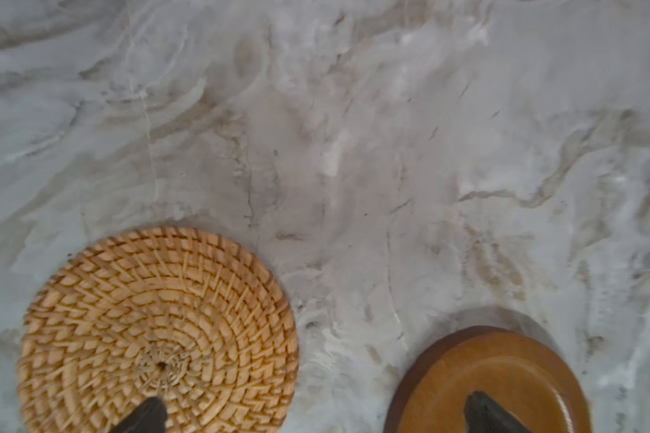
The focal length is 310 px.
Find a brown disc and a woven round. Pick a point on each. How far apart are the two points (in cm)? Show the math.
Brown disc: pixel (487, 359), depth ≈ 14.7 cm
Woven round: pixel (161, 315), depth ≈ 12.6 cm
Offset across the image ≈ 14.8 cm
Depth offset = 14.7 − 12.6 = 2.1 cm
Distance = √(offset across the image² + depth offset²) = √(14.8² + 2.1²) = 14.9 cm
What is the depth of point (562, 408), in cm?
15.3
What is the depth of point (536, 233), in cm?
16.4
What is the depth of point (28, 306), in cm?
12.2
